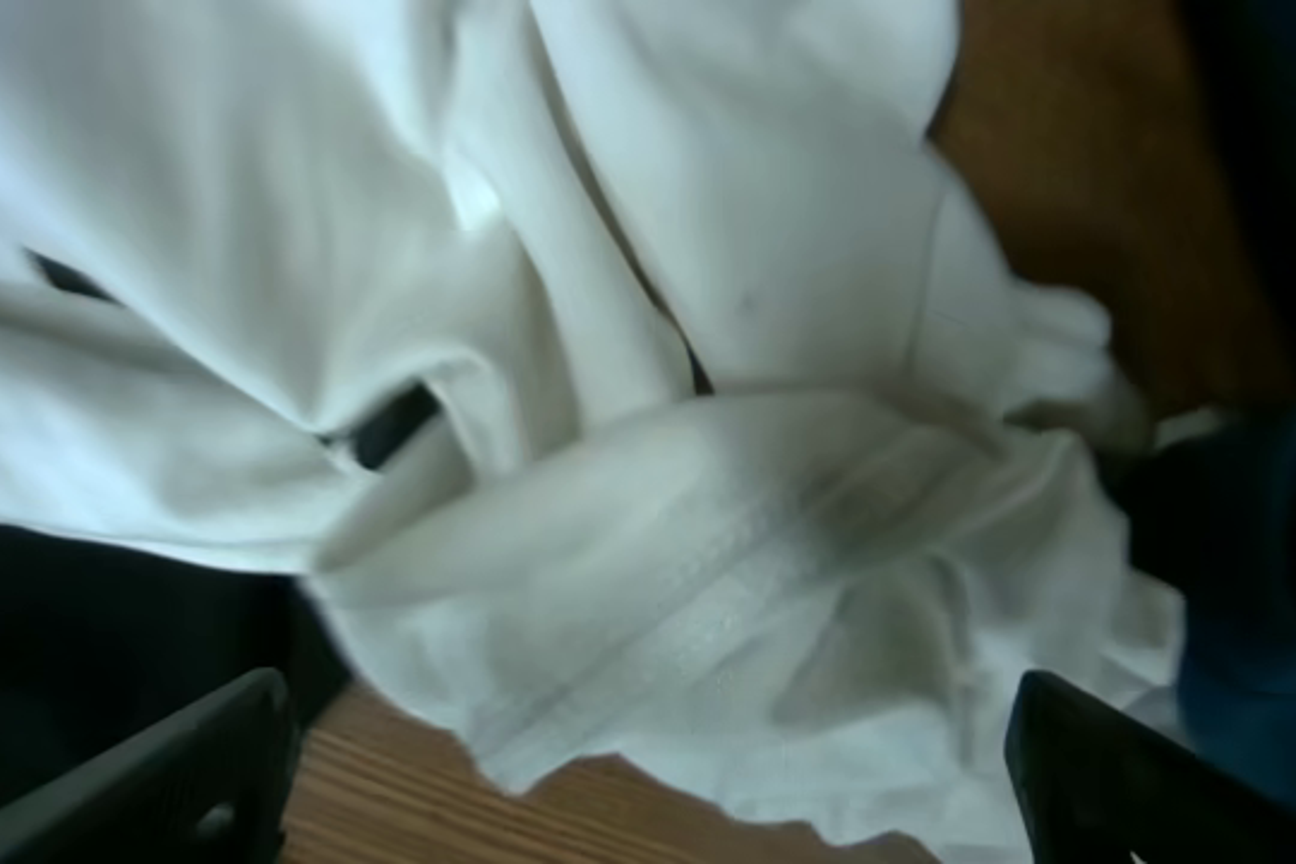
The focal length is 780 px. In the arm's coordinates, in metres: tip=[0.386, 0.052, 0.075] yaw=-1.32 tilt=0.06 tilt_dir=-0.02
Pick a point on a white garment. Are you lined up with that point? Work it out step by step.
White garment: at (682, 553)
Where the gripper would land: (650, 546)
Error right in the image ≈ 0.006 m
Error up in the image ≈ -0.001 m
Image right, in the arm's axes = (cos(yaw), sin(yaw)) = (cos(-1.32), sin(-1.32)) = (0.248, -0.969)
Image up, in the arm's axes = (-sin(yaw), cos(yaw)) = (0.969, 0.248)
Move = error right × image right + error up × image up = 0.006 × (0.248, -0.969) + (-0.001) × (0.969, 0.248) = (0.001, -0.006) m
Goal = tip + move = (0.386, 0.052) + (0.001, -0.006) = (0.387, 0.046) m
Length of the move = √(0.001² + (-0.006)²) = 0.006 m
Lined up (within 0.02 m)? 0.006 < 0.02, so yes
